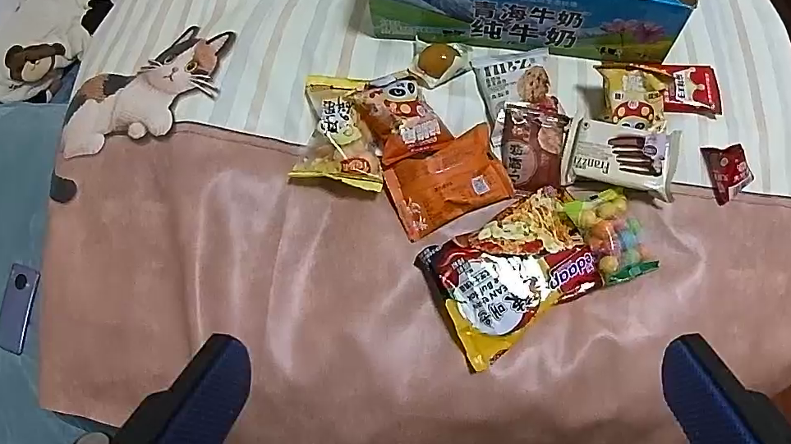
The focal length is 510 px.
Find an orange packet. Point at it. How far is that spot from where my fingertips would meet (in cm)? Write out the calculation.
Where the fingertips would meet: pixel (451, 321), depth: about 13.1 cm
Orange packet: pixel (460, 177), depth: about 26.7 cm
Ahead = object depth - fingertip depth = 26.7 - 13.1 = 13.6 cm
Right of the fingertips: about 0.4 cm
Down from the fingertips: about -4.1 cm
Distance = sqrt(ahead^2 + right^2 + down^2) = sqrt(13.6^2 + 0.4^2 + (-4.1)^2) = 14.2 cm
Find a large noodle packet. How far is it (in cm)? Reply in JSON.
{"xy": [342, 148], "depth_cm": 26.7}
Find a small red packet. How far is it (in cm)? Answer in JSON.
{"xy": [729, 174], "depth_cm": 30.7}
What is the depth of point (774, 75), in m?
0.35
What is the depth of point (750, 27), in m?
0.38
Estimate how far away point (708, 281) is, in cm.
27.6
